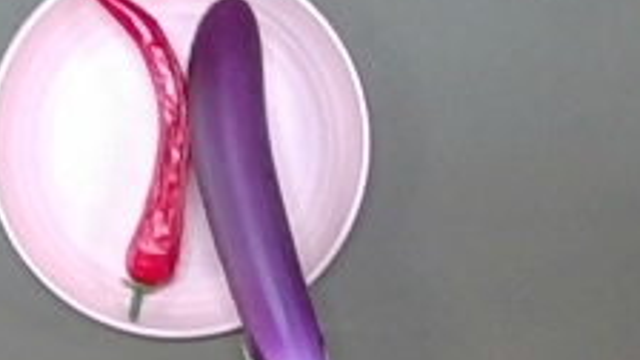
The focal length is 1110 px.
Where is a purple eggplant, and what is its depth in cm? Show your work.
Pixel: (235, 170)
Endpoints: (218, 252), (290, 237)
Size in the image = sqrt((290 - 218)**2 + (252 - 237)**2) = 74 px
Physical size ~ 3.6 cm
Distance = focal length * physical size / size in the image = 1110 * 3.6 / 74 = 54.0 cm
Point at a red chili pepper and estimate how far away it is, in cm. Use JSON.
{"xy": [152, 255], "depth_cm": 57.5}
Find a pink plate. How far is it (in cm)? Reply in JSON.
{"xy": [70, 121], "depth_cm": 58.1}
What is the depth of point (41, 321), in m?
0.601
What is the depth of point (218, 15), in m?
0.551
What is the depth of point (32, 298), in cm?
60.0
